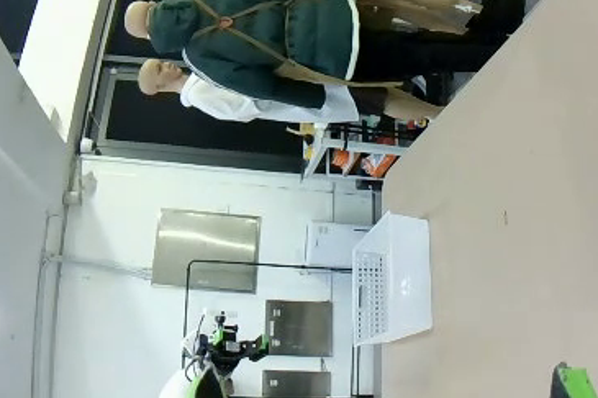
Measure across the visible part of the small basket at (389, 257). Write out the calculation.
Physical size ~ 23.7 cm
Edge pixels: (389, 213), (393, 339)
Apparent size = sqrt((393 - 389)**2 + (339 - 213)**2) = 126 px
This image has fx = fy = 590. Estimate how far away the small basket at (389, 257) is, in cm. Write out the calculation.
Distance from the camera = focal length * physical size / apparent size = 590 * 23.7 / 126 = 111.0 cm
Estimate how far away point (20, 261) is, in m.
3.309
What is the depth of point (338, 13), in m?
2.105
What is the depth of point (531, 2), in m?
2.393
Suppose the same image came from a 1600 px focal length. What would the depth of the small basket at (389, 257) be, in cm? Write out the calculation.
Distance from the camera = focal length * physical size / apparent size = 1600 * 23.7 / 126 = 301.0 cm
